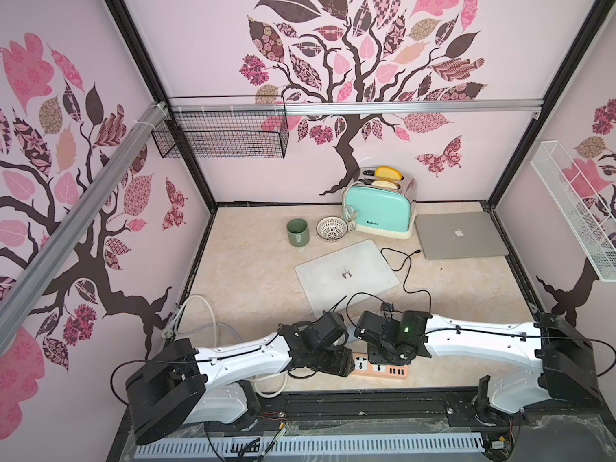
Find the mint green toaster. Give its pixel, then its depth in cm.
(383, 206), 102.2 cm
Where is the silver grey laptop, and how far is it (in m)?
(441, 236), 1.115 m
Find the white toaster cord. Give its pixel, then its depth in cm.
(350, 216), 104.5 cm
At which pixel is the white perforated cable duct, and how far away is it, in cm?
(465, 440), 71.7 cm
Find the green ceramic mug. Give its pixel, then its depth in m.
(298, 229), 1.085 m
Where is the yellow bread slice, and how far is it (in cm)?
(381, 172), 106.7 cm
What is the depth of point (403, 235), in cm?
107.5
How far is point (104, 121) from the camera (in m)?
0.707
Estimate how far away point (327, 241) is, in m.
1.079
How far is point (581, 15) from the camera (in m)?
0.769
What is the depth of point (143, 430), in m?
0.406
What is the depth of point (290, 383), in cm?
79.3
